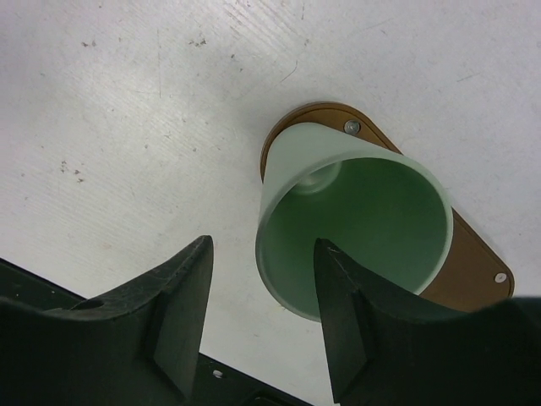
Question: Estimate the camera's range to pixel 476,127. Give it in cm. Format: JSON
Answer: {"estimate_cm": 28.7}

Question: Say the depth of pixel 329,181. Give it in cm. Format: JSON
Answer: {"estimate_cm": 27.0}

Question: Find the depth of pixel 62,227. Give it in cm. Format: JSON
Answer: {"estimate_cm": 30.0}

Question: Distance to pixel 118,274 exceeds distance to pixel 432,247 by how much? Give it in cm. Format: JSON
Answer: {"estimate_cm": 17.1}

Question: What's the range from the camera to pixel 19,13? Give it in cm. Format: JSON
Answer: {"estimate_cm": 23.0}

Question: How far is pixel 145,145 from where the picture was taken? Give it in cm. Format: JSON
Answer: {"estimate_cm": 27.4}

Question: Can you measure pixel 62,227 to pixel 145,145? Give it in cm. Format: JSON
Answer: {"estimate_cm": 11.5}

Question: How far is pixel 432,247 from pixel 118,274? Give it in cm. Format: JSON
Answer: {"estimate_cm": 28.6}

